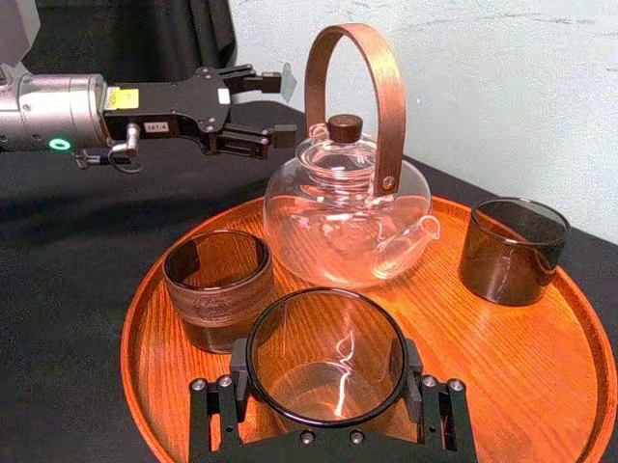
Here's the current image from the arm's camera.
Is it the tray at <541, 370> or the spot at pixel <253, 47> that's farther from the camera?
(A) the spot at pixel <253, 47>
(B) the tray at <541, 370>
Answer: A
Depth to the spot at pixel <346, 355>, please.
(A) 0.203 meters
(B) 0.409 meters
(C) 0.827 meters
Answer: A
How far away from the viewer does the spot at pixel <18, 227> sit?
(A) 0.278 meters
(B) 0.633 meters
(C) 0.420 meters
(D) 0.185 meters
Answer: C
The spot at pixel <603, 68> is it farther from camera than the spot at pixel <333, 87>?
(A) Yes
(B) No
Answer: B
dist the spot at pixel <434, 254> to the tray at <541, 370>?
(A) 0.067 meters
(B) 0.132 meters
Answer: B
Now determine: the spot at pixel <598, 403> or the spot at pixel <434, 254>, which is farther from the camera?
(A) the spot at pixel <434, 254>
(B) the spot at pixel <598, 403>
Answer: A
